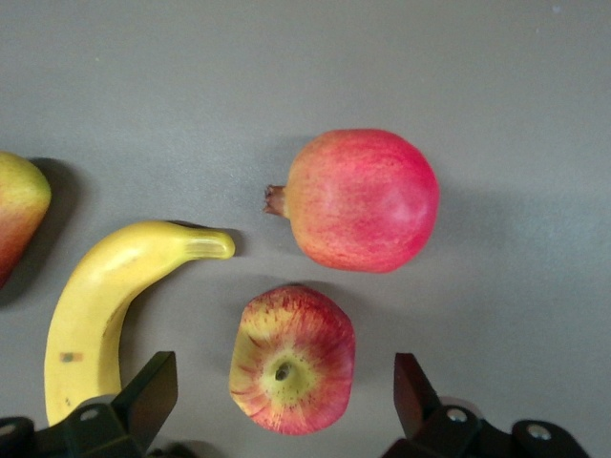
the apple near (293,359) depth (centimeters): 17.7
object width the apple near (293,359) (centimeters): 6.0
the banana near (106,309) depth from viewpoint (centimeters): 20.9
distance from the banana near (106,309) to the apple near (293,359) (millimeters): 114
